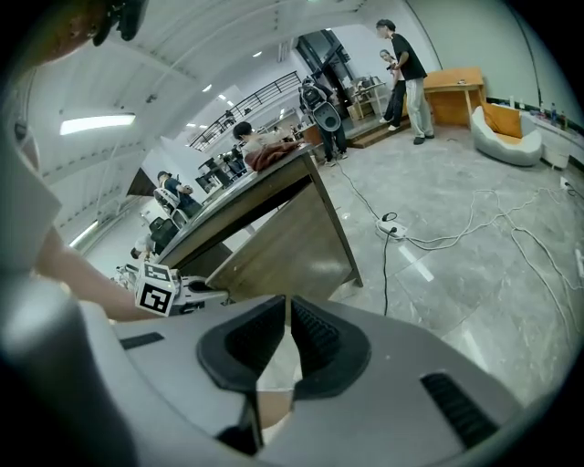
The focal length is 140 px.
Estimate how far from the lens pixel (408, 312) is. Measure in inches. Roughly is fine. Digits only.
19
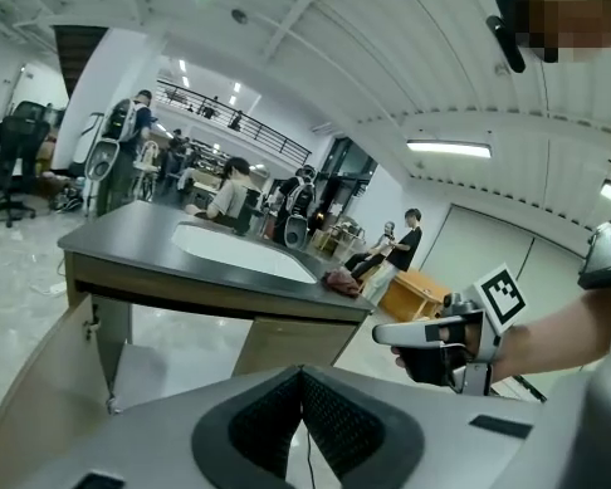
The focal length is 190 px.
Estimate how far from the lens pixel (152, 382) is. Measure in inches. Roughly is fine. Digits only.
17
